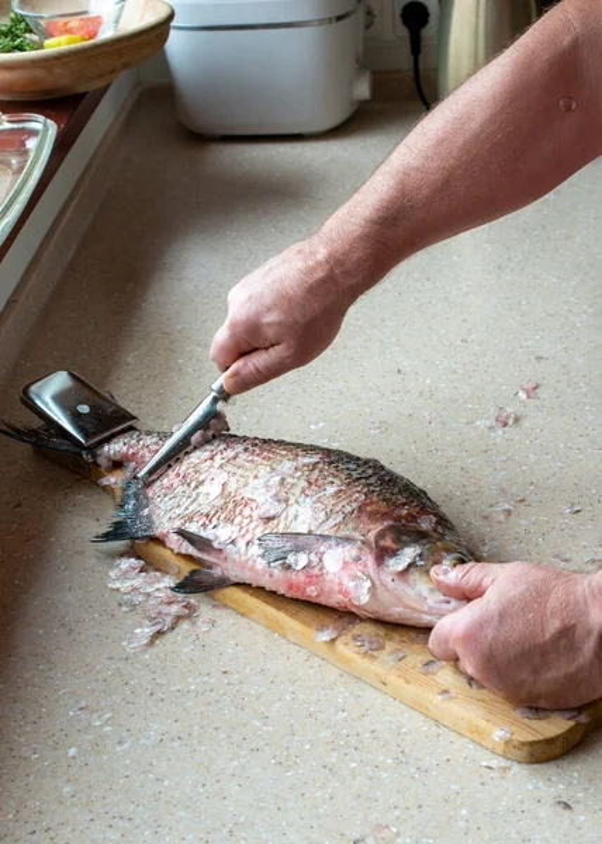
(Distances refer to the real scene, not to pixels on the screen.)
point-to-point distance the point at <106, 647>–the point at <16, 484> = 1 foot
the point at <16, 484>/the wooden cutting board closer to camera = the wooden cutting board
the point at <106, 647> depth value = 5 feet
